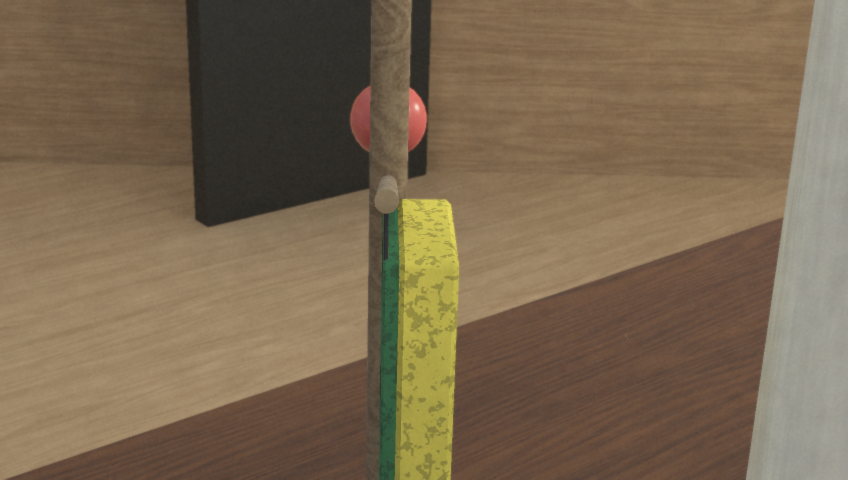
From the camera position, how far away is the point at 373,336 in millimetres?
655

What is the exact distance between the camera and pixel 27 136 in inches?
129.71

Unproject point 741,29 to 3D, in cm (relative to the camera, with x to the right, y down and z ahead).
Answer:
(79.7, -52.9, 321.4)

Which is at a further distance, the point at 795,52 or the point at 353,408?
the point at 795,52

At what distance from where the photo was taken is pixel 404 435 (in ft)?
1.620

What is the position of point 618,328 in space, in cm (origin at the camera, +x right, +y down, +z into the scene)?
(16.1, 7.3, 106.0)

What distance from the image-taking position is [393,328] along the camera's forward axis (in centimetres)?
47.6

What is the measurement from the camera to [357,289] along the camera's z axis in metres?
2.649

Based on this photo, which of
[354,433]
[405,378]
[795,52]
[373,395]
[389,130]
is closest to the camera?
[405,378]

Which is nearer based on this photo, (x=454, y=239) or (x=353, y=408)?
(x=454, y=239)

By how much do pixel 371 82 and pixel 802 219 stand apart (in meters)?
0.287

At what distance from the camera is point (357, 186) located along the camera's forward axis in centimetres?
318.0

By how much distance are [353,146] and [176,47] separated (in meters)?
0.522

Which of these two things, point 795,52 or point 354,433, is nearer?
point 354,433

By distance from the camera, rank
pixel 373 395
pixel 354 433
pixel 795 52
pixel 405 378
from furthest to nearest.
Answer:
pixel 795 52, pixel 354 433, pixel 373 395, pixel 405 378

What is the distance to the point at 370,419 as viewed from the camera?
67.5 centimetres

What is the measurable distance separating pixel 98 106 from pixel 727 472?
266.6cm

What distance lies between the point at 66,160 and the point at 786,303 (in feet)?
10.201

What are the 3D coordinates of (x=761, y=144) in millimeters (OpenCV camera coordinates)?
(878, -249, 3331)

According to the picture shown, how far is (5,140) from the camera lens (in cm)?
329.8

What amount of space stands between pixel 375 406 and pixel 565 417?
0.941 ft

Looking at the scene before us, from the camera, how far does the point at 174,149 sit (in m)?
3.314

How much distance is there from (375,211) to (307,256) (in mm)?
2186
